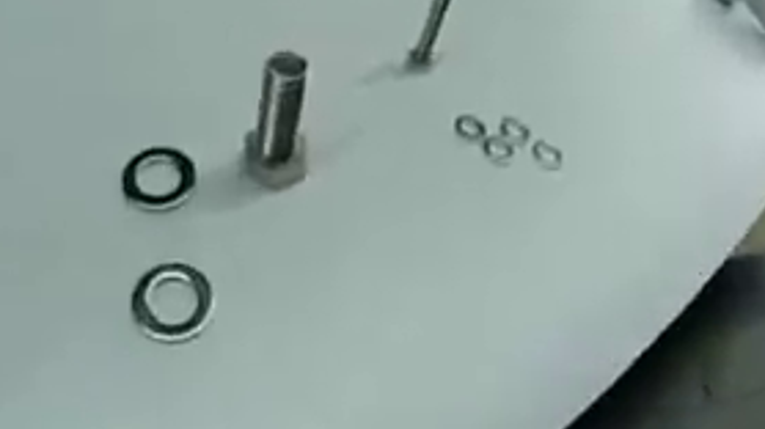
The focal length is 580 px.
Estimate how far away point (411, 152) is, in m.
0.297
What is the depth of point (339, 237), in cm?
26.7
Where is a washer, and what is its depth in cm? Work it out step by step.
Pixel: (166, 273)
Edge pixels: (133, 302), (213, 302)
Size in pixels = 213 - 133 = 80 px
Real size ~ 3.5 cm
Depth = focal length * real size / size in pixels = 580 * 3.5 / 80 = 25.4 cm
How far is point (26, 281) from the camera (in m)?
0.238
